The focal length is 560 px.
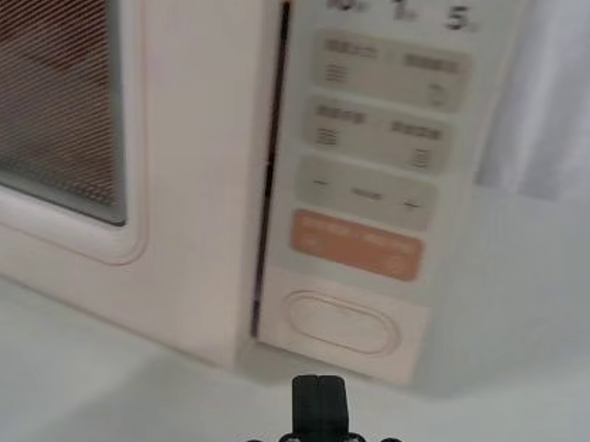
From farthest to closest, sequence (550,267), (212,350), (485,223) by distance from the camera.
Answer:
(485,223) → (550,267) → (212,350)

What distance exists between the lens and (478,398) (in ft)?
0.984

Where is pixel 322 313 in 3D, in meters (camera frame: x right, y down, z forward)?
(0.013, 0.044, 0.271)

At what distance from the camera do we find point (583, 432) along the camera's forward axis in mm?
289

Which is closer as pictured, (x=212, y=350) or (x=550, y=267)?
(x=212, y=350)

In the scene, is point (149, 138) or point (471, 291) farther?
point (471, 291)

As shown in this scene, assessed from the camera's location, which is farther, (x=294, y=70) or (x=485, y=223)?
(x=485, y=223)

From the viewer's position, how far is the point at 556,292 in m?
0.388

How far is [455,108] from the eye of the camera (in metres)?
0.205

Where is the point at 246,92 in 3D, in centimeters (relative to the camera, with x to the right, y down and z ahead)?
(-1.9, -5.1, 21.9)

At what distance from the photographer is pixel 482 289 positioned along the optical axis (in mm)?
381

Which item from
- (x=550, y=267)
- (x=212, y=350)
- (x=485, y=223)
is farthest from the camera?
(x=485, y=223)

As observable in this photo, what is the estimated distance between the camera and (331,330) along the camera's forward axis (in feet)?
0.901

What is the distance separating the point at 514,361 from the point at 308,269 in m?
0.149

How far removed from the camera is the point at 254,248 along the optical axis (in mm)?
262

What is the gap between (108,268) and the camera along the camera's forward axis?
0.979 ft

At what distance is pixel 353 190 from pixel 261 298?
81 mm

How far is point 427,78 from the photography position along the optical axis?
0.202 metres

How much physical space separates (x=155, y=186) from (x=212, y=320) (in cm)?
7.4

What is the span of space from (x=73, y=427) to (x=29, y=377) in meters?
0.040

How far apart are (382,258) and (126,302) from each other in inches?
5.62

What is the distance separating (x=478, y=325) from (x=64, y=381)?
0.785ft

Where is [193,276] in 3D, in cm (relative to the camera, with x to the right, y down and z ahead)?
(-4.9, 2.7, 27.3)
